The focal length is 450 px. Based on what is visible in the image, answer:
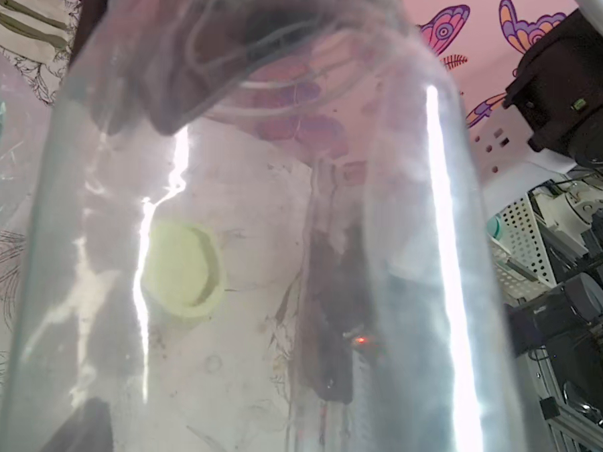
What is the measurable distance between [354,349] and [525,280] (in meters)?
0.989

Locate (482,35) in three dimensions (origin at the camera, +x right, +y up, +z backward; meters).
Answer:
(0.260, 0.263, -0.653)

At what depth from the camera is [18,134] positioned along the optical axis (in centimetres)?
16.2

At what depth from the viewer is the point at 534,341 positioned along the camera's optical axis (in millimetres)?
834

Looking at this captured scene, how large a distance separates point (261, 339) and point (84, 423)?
2.2 cm

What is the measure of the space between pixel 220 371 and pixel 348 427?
0.62 inches

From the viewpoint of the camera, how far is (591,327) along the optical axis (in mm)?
769

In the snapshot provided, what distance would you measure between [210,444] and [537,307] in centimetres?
88.5

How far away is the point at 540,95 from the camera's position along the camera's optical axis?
36.2cm

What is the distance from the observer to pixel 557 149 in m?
0.358

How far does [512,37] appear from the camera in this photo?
0.656 metres

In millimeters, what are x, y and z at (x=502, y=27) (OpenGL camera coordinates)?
(286, 270, -645)

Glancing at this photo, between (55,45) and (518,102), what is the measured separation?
20.75 inches

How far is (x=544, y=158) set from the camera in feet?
1.210

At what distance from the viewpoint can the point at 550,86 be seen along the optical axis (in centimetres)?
35.4

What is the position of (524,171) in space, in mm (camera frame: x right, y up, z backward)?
(180, 44, -382)

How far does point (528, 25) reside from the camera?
64.4 cm

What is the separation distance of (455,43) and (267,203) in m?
0.694
